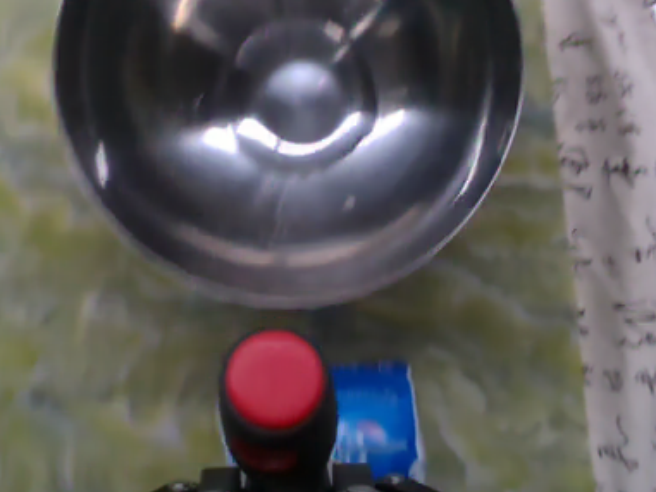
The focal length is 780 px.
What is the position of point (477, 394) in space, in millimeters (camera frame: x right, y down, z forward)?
(114, 114, 596)

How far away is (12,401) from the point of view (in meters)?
0.61

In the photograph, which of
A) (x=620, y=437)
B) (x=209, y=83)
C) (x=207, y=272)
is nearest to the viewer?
(x=207, y=272)

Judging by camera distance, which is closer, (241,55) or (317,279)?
(317,279)

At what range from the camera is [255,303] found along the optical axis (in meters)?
0.47

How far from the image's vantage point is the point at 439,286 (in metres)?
0.59

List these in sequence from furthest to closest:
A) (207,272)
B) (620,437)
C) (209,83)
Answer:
(620,437), (209,83), (207,272)

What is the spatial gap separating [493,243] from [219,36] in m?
0.25

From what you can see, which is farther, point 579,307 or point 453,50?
point 579,307

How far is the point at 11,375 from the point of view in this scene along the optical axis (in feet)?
2.01

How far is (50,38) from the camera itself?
59.6 centimetres

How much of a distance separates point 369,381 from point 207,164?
0.20 metres

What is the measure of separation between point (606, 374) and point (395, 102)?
0.25 meters

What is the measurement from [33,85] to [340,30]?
241 millimetres

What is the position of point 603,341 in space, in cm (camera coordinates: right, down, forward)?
(20.3, 7.1, 58.2)

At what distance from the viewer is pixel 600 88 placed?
0.56m

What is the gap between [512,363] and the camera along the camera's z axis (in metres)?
0.59

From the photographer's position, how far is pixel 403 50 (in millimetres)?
535

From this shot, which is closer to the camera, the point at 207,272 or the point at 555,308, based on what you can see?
the point at 207,272

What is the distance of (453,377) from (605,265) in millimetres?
138

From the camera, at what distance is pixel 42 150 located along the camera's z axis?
60.1cm

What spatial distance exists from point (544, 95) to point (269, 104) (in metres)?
0.20

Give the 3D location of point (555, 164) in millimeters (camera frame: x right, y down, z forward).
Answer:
(168, -60, 584)
